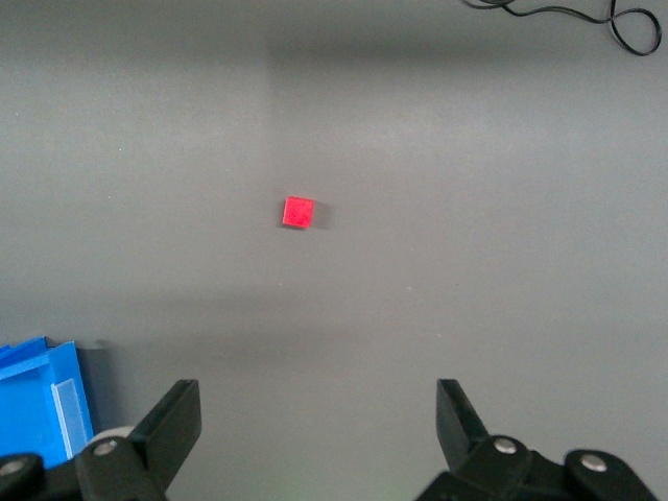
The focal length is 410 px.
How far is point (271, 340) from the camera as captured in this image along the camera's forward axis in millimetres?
609

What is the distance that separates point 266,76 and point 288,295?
0.308 meters

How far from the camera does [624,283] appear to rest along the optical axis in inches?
23.18

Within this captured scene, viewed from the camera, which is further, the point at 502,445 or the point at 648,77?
the point at 648,77

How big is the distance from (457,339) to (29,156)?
67.6 centimetres

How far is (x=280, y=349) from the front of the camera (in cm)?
61.1

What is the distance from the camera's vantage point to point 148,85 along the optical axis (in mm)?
548

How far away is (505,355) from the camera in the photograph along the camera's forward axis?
0.609 metres

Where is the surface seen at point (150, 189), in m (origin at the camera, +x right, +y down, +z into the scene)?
(-0.265, -0.089, 0.572)

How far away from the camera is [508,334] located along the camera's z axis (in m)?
0.604

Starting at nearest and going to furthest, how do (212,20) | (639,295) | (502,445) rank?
(502,445)
(212,20)
(639,295)

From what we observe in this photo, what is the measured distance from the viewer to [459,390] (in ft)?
0.456

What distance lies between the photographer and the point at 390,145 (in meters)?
0.561

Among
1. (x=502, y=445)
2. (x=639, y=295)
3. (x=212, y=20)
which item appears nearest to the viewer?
(x=502, y=445)

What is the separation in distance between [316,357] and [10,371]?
1.321 feet

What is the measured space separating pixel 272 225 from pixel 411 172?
0.210 metres

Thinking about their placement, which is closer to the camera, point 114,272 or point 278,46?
point 278,46

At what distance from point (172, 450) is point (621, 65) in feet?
2.214

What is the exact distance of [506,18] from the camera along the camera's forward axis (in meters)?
0.529

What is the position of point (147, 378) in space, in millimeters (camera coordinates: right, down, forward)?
(-293, 196, 621)

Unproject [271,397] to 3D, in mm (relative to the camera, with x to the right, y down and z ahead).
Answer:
(-100, 225, 624)

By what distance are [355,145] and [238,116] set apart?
16.6 cm

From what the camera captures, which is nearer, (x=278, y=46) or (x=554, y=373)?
(x=278, y=46)
